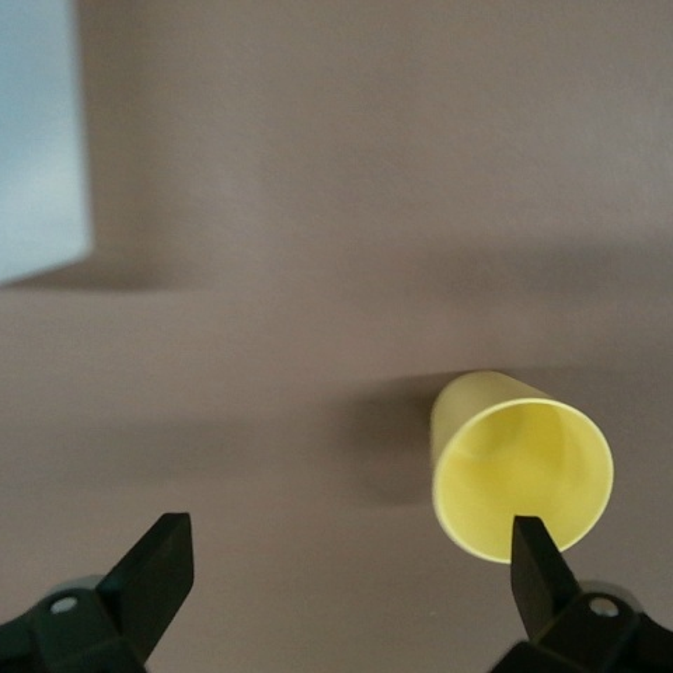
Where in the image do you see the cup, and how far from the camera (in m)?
column 520, row 477, 0.280 m

